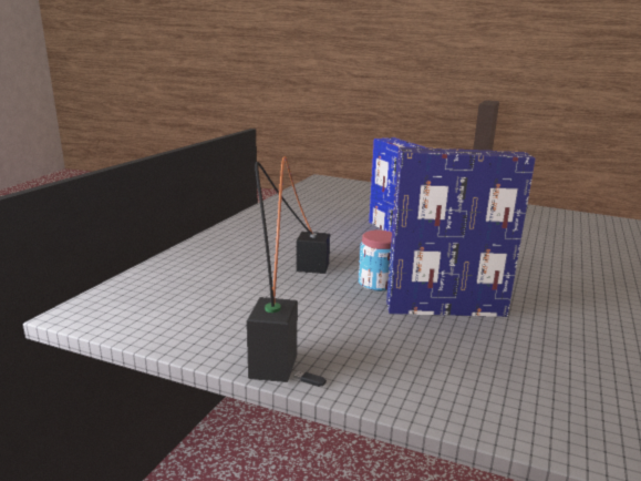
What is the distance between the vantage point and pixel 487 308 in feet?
3.187

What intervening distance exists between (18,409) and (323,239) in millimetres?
766

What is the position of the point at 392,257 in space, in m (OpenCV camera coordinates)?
(0.126, 0.030, 0.955)

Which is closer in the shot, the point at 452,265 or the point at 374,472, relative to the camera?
the point at 452,265

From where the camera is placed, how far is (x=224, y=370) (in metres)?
0.809

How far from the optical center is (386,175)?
1.347m

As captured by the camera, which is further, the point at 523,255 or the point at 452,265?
the point at 523,255

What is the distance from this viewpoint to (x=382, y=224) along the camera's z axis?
139.6 cm

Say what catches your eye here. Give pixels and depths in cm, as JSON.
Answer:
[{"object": "plug", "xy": [310, 378], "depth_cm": 77.9}, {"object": "box", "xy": [456, 231], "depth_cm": 92.1}, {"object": "jar", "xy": [374, 259], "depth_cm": 103.8}]

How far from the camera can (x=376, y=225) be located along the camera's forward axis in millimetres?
1419

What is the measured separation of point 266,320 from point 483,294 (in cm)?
41.8

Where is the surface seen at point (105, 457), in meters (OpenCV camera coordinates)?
(-0.580, 0.587, 1.515)

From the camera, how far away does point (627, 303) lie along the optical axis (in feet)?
3.407

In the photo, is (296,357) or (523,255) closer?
(296,357)

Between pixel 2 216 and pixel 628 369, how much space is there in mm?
1168

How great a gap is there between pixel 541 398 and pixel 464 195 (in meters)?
0.338

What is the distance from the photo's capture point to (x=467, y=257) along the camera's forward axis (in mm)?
937

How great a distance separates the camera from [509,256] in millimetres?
935
